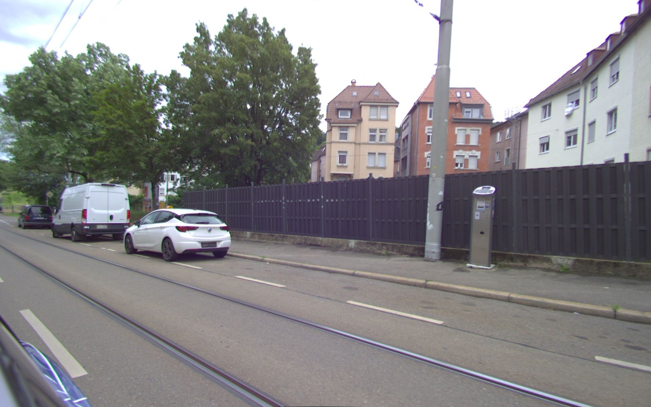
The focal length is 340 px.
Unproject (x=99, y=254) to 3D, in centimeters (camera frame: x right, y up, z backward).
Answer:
(-715, -164, -1093)

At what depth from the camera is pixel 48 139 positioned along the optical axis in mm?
27784

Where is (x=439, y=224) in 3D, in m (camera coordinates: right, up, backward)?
(2.85, -0.52, -8.10)

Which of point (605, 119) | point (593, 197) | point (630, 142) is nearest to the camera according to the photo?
point (593, 197)

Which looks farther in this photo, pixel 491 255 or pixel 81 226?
pixel 81 226

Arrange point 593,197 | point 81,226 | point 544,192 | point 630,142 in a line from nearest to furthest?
point 593,197 → point 544,192 → point 81,226 → point 630,142

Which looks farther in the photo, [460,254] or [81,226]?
[81,226]

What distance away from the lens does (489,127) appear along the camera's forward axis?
4262 centimetres

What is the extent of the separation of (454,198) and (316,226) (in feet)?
15.2

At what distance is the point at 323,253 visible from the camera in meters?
9.92

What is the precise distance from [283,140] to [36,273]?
16.3 meters

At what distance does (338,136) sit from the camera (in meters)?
43.6

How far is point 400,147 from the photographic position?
190ft

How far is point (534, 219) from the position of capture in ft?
23.6

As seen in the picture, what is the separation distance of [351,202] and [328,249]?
1.59 m

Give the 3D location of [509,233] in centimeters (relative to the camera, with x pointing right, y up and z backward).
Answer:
(423, -68, -755)

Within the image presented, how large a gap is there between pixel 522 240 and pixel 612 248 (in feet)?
4.83

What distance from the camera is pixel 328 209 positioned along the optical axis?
10938 mm

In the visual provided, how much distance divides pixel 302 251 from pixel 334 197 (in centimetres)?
190

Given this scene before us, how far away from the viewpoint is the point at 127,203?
16.2m

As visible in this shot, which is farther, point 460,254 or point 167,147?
point 167,147

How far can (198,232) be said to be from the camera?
9.20 m

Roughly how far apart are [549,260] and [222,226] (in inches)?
317
